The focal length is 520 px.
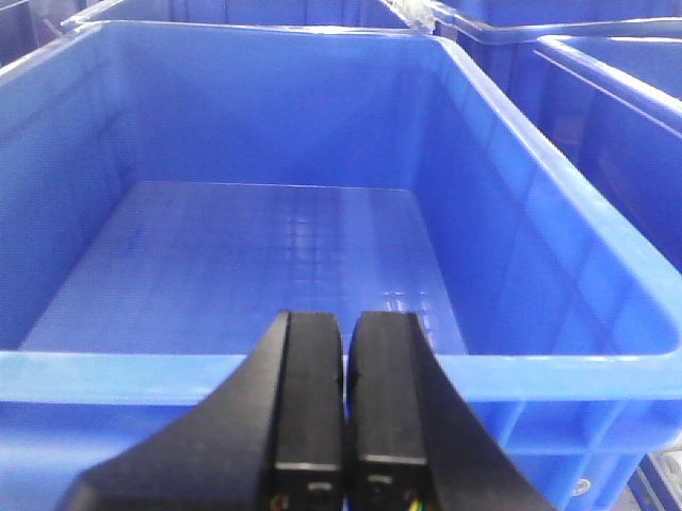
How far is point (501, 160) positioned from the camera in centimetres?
31.1

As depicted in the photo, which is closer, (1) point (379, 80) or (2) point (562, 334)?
(2) point (562, 334)

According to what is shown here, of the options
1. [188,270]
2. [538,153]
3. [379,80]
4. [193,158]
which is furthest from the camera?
[193,158]

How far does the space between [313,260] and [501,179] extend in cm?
19.1

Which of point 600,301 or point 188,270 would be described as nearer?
point 600,301

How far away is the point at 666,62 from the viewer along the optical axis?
1.868 feet

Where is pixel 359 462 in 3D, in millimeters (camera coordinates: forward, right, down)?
(74, 4, 33)

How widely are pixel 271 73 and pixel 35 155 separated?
0.223m

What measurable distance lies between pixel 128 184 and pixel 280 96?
176mm

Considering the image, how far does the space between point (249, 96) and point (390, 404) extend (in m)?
0.462

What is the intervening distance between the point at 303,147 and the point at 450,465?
1.587 ft

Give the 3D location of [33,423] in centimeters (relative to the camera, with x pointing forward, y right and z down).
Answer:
(14.2, -8.0, 5.2)

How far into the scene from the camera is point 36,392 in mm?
133

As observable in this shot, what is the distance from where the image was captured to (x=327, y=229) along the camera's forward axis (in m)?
0.494

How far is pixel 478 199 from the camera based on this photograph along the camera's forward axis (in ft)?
1.147

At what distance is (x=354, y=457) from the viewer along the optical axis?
76mm

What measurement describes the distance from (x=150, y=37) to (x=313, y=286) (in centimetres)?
27.3

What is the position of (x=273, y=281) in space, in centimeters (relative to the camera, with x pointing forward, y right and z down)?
(42.4, -4.6, 4.1)

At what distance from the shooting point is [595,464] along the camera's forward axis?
17.3 centimetres

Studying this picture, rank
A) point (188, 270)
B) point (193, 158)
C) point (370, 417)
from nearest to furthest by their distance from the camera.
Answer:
point (370, 417) < point (188, 270) < point (193, 158)

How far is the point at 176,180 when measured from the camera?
55.3 cm

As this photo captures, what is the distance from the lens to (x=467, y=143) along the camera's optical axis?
37.8 cm

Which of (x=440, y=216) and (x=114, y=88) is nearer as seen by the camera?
(x=440, y=216)
